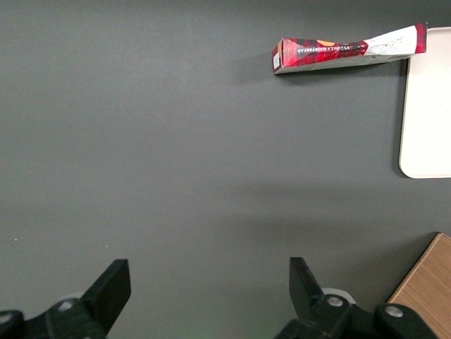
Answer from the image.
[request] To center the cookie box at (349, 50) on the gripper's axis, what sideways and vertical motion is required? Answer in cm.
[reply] Move the gripper 18.8 cm right and 18.7 cm up.
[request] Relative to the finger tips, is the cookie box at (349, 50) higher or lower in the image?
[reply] The cookie box at (349, 50) is higher in the image.
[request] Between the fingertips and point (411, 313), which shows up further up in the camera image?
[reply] In the camera image, the fingertips appear further up.
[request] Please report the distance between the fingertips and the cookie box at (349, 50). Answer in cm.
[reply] It's 37.1 cm.
